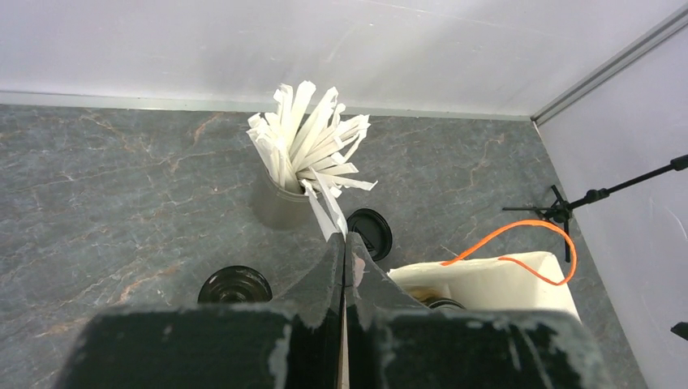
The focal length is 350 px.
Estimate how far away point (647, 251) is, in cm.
73.4
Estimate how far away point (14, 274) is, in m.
0.44
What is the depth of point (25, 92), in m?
0.53
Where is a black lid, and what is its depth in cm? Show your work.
Position in the image: (366, 222)
Edges: (355, 210), (389, 252)
Apparent size = sqrt((389 - 355)^2 + (252 - 210)^2) = 54 px
True size: about 9.3 cm
Distance from the camera = focal length * true size / apparent size = 350 * 9.3 / 54 = 60.3 cm
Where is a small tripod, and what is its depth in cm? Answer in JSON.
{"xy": [557, 214], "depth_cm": 73.5}
